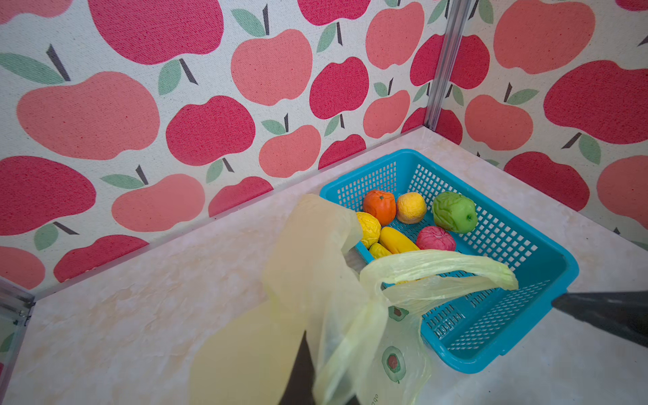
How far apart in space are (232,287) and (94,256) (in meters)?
0.352

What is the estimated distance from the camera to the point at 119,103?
15.94 inches

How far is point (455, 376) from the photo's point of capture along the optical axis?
1.106 ft

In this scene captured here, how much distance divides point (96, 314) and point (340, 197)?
530 mm

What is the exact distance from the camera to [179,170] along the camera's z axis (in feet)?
1.693

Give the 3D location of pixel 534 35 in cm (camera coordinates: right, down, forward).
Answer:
(49.1, -34.6, 51.6)

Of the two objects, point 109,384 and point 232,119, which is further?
point 232,119

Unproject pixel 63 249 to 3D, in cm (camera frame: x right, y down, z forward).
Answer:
(-54.7, 10.3, 48.5)

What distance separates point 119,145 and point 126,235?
0.215 meters

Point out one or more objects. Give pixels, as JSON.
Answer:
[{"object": "lemon", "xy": [368, 228]}]

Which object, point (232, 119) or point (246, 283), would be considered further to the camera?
point (232, 119)

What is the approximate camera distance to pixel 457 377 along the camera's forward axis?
33.6 cm

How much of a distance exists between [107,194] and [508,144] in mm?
1004

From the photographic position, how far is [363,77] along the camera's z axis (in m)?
0.621

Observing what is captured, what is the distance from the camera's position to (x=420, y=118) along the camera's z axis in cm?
81.9

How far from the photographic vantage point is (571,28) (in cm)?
46.4

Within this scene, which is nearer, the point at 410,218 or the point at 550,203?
the point at 410,218

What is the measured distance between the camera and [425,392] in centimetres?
32.7
